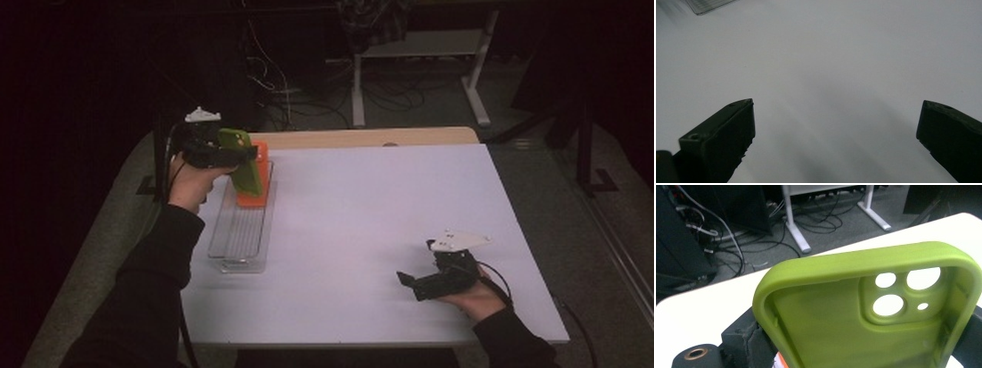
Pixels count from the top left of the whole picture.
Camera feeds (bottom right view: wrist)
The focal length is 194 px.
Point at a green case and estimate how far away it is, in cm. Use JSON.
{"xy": [856, 332], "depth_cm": 8.3}
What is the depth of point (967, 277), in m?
0.07
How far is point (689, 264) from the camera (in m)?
1.04
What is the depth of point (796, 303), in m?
0.07
